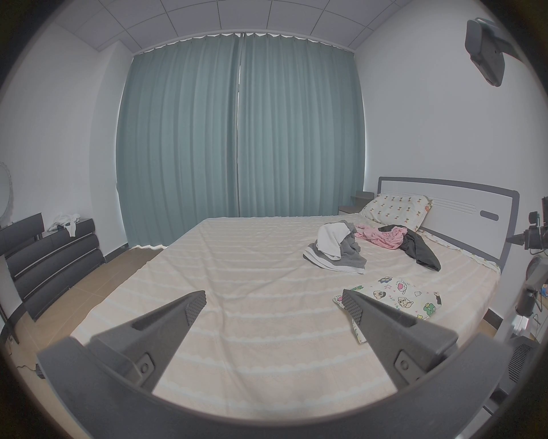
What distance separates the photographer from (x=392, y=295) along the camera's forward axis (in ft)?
1.11

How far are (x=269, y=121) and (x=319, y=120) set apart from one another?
62.4cm

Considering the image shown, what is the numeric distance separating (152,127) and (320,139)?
6.824 ft

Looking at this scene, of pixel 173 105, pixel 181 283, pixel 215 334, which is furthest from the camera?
pixel 173 105

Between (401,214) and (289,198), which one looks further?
(289,198)

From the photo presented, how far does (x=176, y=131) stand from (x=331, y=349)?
2.13 meters

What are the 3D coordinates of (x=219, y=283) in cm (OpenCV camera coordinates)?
(-19.7, 23.2, 49.6)

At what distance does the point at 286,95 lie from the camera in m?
1.44

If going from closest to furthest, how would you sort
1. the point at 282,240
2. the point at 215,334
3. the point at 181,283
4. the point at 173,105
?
the point at 215,334 → the point at 181,283 → the point at 282,240 → the point at 173,105

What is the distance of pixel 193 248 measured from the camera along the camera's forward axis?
0.77 meters

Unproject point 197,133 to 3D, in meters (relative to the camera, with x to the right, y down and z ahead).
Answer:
(-0.864, -0.972, 1.411)

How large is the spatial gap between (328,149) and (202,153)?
1.50 m

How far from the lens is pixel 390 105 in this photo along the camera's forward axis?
3.697 ft

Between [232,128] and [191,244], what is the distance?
52.70 inches

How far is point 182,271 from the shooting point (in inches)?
21.36

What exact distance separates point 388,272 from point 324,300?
1.109 feet

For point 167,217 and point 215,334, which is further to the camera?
point 167,217

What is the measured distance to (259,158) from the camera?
5.155 feet

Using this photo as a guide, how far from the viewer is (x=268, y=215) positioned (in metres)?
1.74

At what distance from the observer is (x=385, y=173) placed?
56.61 inches

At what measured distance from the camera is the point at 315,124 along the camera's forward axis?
155.4 cm

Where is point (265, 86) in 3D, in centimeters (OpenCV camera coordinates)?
(-10.0, -156.5, 136.9)

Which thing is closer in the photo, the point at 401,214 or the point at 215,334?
the point at 215,334
